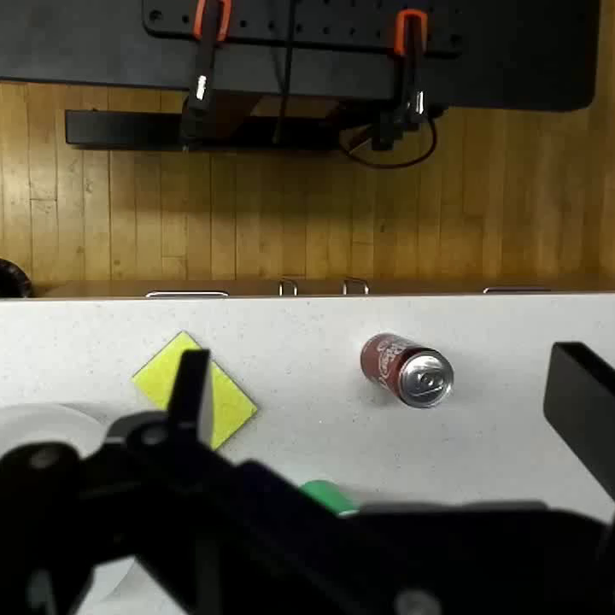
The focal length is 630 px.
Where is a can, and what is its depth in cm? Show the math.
Location: (411, 370)
Endpoints: (396, 396), (416, 343)
Apparent size = sqrt((416 - 396)^2 + (396 - 343)^2) = 57 px
Actual size ≈ 5.4 cm
Depth = focal length * actual size / apparent size = 630 * 5.4 / 57 = 59.7 cm
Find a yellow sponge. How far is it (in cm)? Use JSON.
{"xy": [232, 407], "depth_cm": 63.4}
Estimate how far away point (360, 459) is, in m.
0.683
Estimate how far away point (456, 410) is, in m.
0.699
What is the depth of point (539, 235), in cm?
162.3
